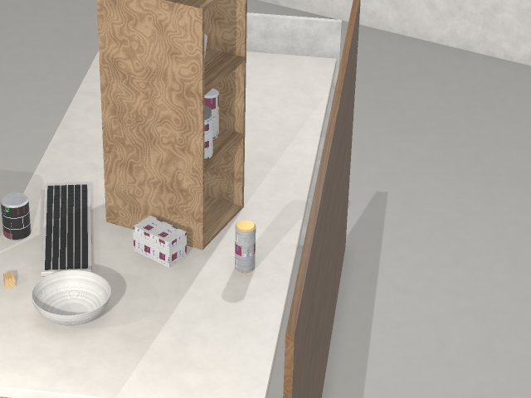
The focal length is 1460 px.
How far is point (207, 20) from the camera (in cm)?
380.4
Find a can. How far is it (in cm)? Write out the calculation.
Position in the image: (245, 246)
Edge pixels: (245, 220), (245, 272)
Span in pixels = 272 - 220 = 52 px
True span: about 13.9 cm
Distance from the camera = focal length * true span / span in pixels = 1460 * 13.9 / 52 = 390.3 cm
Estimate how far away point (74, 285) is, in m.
3.677
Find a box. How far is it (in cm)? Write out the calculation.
Position in the image: (159, 241)
Edge pixels: (133, 228), (186, 253)
Span in pixels = sqrt((186 - 133)^2 + (253 - 228)^2) = 59 px
True span: about 15.5 cm
Distance from the camera = focal length * true span / span in pixels = 1460 * 15.5 / 59 = 383.6 cm
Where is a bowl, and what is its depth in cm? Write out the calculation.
Position in the image: (70, 296)
Edge pixels: (32, 301), (110, 293)
Span in pixels = sqrt((110 - 32)^2 + (301 - 293)^2) = 78 px
True span: about 19.2 cm
Distance from the camera = focal length * true span / span in pixels = 1460 * 19.2 / 78 = 359.4 cm
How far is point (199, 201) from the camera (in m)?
3.801
